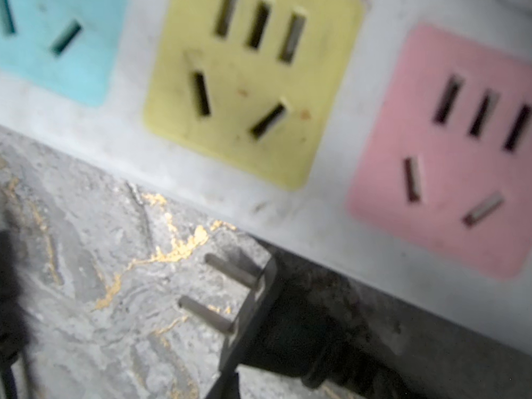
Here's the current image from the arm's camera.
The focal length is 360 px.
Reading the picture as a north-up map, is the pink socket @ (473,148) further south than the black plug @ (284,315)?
No

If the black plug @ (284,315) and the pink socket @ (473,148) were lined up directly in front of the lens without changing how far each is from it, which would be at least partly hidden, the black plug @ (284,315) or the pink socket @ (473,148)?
The black plug

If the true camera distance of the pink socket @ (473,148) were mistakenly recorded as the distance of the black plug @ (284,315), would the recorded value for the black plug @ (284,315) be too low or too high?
Too low

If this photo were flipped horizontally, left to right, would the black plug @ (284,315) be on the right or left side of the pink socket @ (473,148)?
Right

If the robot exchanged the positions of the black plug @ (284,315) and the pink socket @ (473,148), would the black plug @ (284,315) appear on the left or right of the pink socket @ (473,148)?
Right

